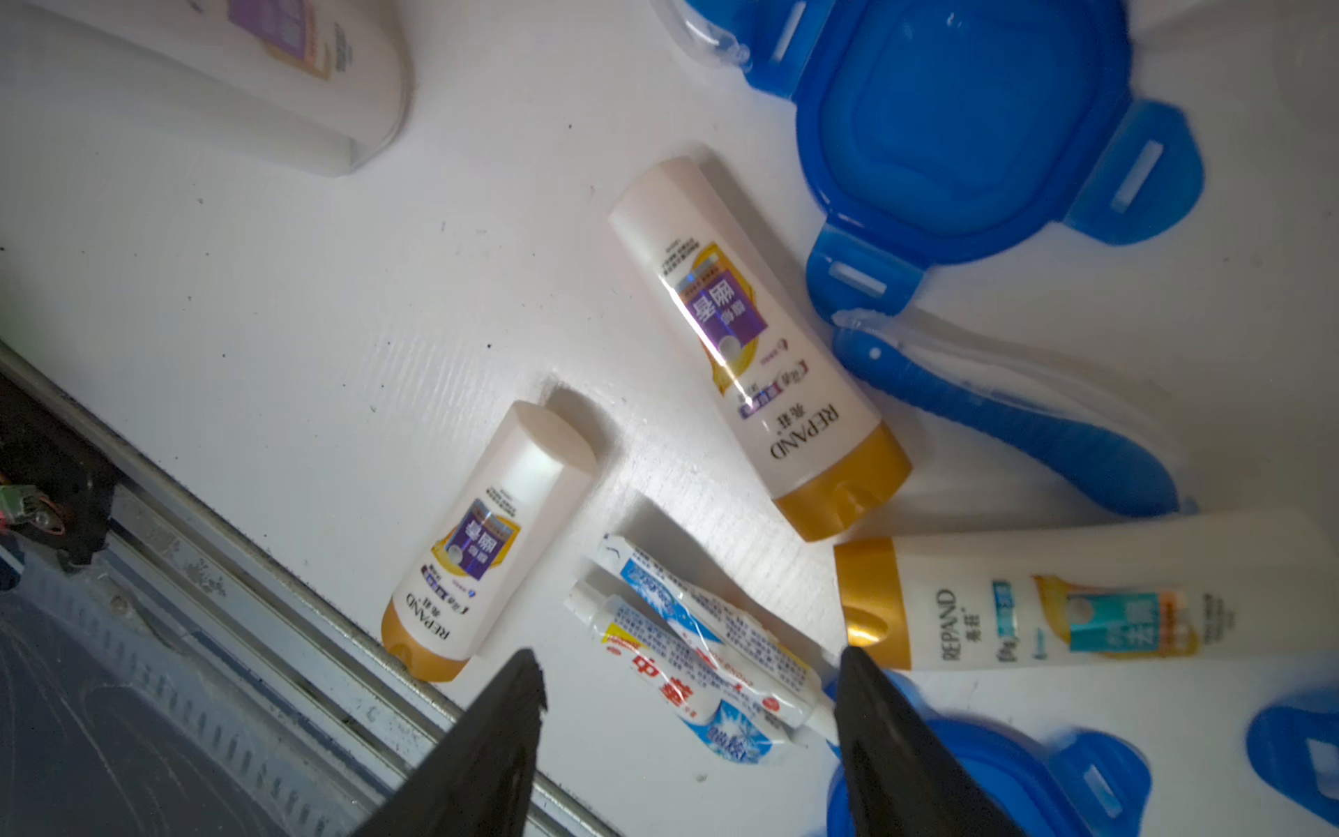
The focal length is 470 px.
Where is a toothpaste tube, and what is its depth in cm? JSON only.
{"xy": [727, 637], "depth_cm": 17.0}
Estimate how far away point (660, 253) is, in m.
0.144
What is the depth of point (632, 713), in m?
0.198
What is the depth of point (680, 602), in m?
0.168
